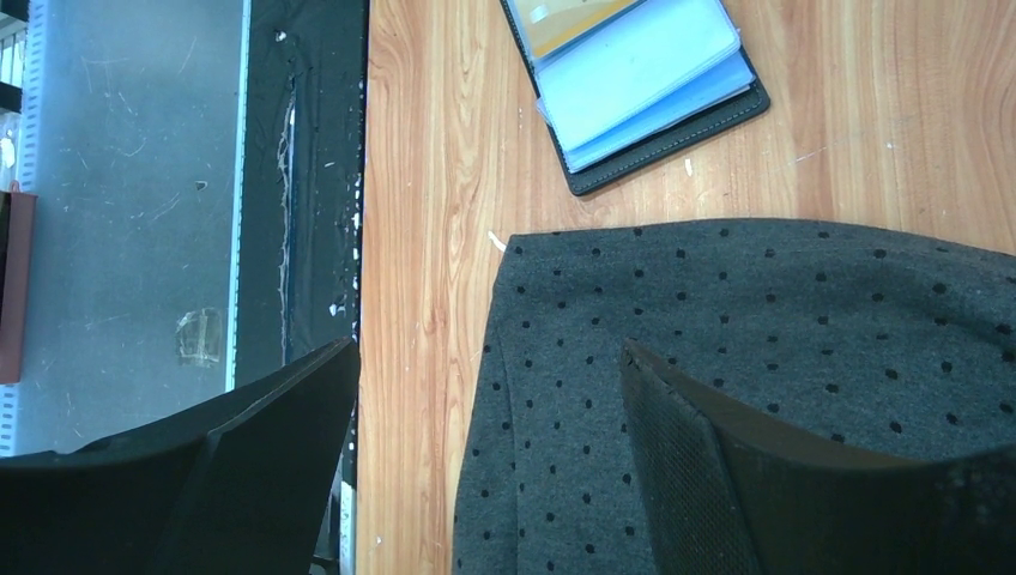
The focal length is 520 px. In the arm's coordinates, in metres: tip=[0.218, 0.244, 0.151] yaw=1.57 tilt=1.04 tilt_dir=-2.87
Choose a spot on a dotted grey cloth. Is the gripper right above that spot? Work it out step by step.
Dotted grey cloth: pixel (838, 320)
Going straight down, the gripper lands at: (590, 348)
Error right in the picture ≈ 0.108 m
Error up in the picture ≈ 0.013 m
Picture right, in the arm's axes = (cos(yaw), sin(yaw)) = (cos(1.57), sin(1.57)) = (0.001, 1.000)
Picture up, in the arm's axes = (-sin(yaw), cos(yaw)) = (-1.000, 0.001)
Move = error right × picture right + error up × picture up = 0.108 × (0.001, 1.000) + 0.013 × (-1.000, 0.001) = (-0.013, 0.108) m
New position = tip + move = (0.218, 0.244) + (-0.013, 0.108) = (0.205, 0.352) m
Distance to move = √((-0.013)² + 0.108²) = 0.109 m
Lined up (within 0.02 m)? 0.109 ≥ 0.02, so no
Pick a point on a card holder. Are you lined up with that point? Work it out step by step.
Card holder: pixel (735, 110)
Going straight down, the gripper lands at: (590, 348)
Error right in the picture ≈ 0.072 m
Error up in the picture ≈ 0.114 m
Picture right, in the arm's axes = (cos(yaw), sin(yaw)) = (cos(1.57), sin(1.57)) = (0.001, 1.000)
Picture up, in the arm's axes = (-sin(yaw), cos(yaw)) = (-1.000, 0.001)
Move = error right × picture right + error up × picture up = 0.072 × (0.001, 1.000) + 0.114 × (-1.000, 0.001) = (-0.114, 0.072) m
New position = tip + move = (0.218, 0.244) + (-0.114, 0.072) = (0.104, 0.316) m
Distance to move = √((-0.114)² + 0.072²) = 0.135 m
Lined up (within 0.02 m)? 0.135 ≥ 0.02, so no
